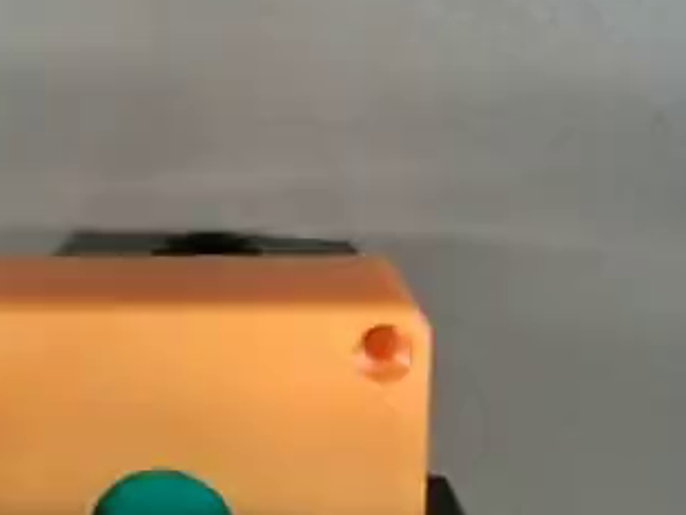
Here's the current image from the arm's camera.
The spot at pixel (188, 482) further away than the spot at pixel (662, 493)?
no
distance from camera to the spot at pixel (488, 16)?
7.6 inches
How far is the spot at pixel (141, 59) from where the picture was taken?
7.3 inches
What's the range from the camera to the spot at pixel (602, 290)?
8.3 inches
Is the spot at pixel (402, 83) more distant from the camera than 4 inches?
yes
From the camera, how far is the spot at pixel (635, 3)?
7.7 inches
